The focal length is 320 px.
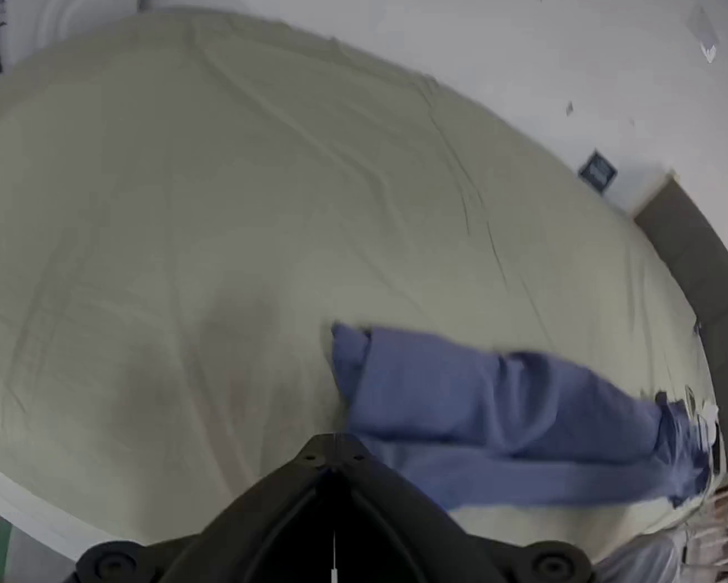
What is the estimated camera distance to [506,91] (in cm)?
90.6

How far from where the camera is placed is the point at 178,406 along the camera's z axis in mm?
158

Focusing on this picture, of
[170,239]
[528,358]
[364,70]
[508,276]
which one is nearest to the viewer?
[170,239]

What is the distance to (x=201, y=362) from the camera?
0.580 feet

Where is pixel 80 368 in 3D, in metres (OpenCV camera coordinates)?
(-0.176, 0.048, 0.139)

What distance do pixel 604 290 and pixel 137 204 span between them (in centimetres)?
71.0

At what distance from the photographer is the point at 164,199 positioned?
23.4cm

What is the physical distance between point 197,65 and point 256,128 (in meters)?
0.28

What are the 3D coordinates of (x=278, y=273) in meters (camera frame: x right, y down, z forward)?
(-0.066, -0.014, 0.236)

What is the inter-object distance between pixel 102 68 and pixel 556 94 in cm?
131.6

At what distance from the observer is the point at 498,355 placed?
0.27 meters

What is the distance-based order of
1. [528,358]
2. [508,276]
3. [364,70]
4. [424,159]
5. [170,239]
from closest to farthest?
[170,239]
[528,358]
[508,276]
[424,159]
[364,70]

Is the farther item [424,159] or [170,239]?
[424,159]

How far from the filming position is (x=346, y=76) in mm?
635

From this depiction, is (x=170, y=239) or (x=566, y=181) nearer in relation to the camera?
(x=170, y=239)

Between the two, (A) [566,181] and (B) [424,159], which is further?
(A) [566,181]

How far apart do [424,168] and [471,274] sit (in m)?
0.20

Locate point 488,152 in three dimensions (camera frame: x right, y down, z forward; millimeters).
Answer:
(286, -313, 645)

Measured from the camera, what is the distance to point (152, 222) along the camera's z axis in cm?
21.7

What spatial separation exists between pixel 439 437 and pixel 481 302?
0.15 meters

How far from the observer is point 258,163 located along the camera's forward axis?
306 mm

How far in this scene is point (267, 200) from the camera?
27.8cm

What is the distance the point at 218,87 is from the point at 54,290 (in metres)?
0.40
